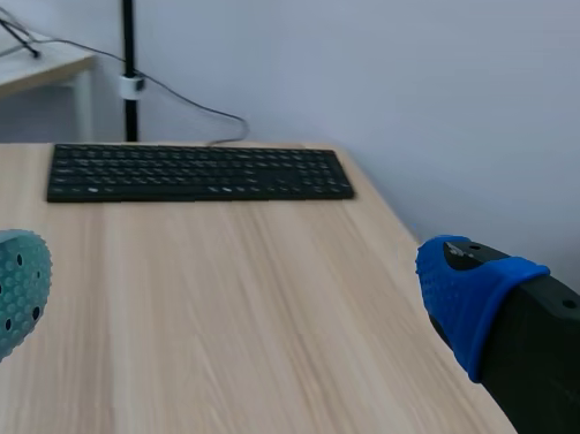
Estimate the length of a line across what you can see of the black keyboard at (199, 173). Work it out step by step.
True size ≈ 40.5 cm
Endpoints: (50, 173), (344, 173)
Apparent size = 344 - 50 = 294 px
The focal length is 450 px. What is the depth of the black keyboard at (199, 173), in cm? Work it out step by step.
Depth = focal length · true size / apparent size = 450 · 40.5 / 294 = 62.0 cm
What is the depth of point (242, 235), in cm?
56.1
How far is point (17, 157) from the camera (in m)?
0.604
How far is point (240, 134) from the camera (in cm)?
84.6
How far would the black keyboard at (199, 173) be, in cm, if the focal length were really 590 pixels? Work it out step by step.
Depth = focal length · true size / apparent size = 590 · 40.5 / 294 = 81.3 cm
